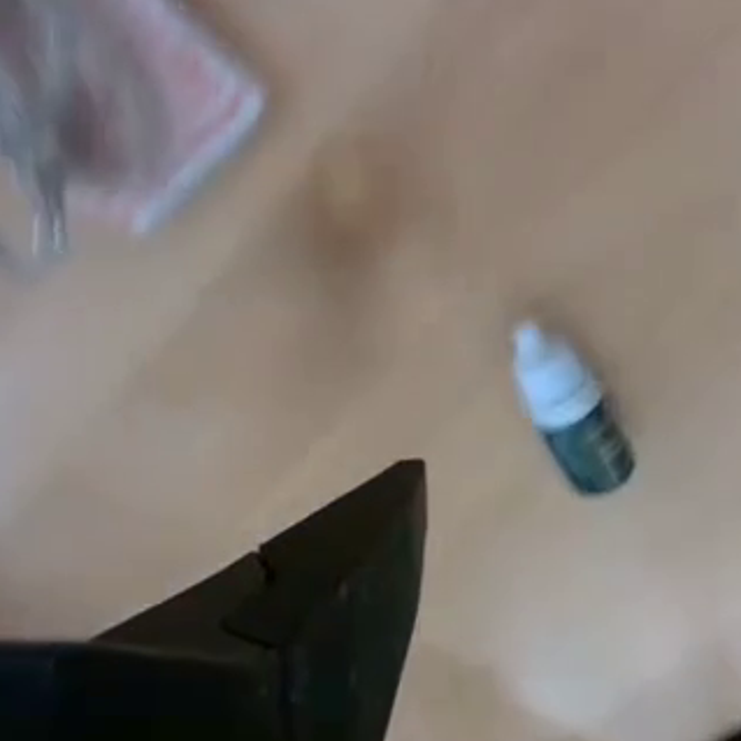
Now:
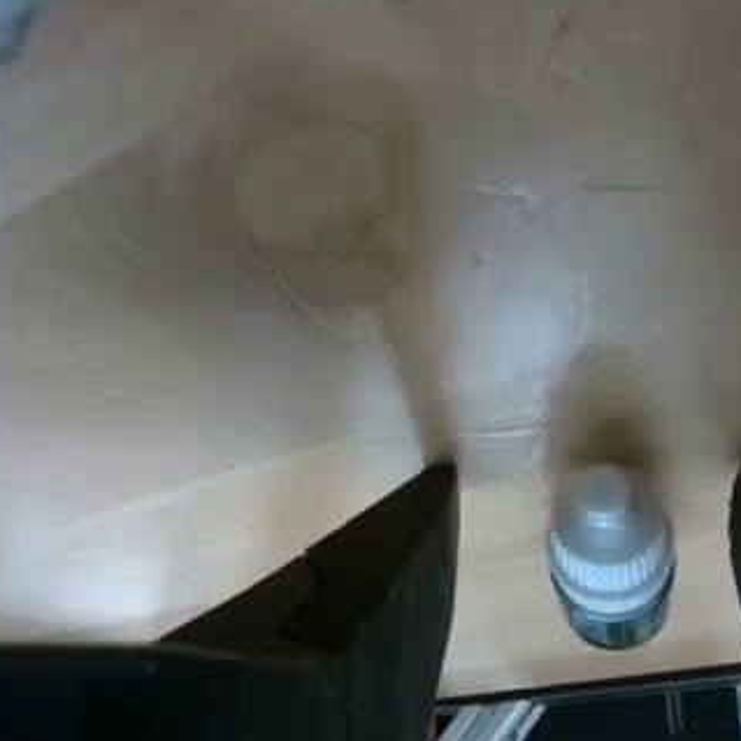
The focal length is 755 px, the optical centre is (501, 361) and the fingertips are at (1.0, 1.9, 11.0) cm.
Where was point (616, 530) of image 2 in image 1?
[527, 344]
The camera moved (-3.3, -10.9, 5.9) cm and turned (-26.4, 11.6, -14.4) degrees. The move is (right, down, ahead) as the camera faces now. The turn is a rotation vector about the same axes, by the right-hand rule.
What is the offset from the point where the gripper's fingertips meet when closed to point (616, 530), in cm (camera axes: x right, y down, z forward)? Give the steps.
Same point in image 1: (527, 344)
Lens distortion: small
With the camera's turn undone = (527, 344) rotated by (26.4, -11.6, 14.4) degrees = (418, -48)
Disparity in y = -48 - 530 = -578 px
Pixels from centre = -48 - 361 = -409 px
Depth = (focal length × move down - pixels from centre × move ahead) / disparity = (755 × (-10.9) - (-409) × 5.9) / (-578) = (-8229.5 - (-2413.1)) / (-578) = -5816.4 / (-578) = 10.1 cm
Right of the camera = (x - centre x) × depth / focal length = (616 - 501) × 10.1 / 755 = 1.5 cm
Down from the camera = (y - centre y) × depth / focal length = (530 - 361) × 10.1 / 755 = 2.3 cm
Offset = (right, down, depth) - fingertips = (1.5, 2.3, 10.1) - (1.0, 1.9, 11.0) = (0.5, 0.4, -0.9) cm
Between the fingers? yes
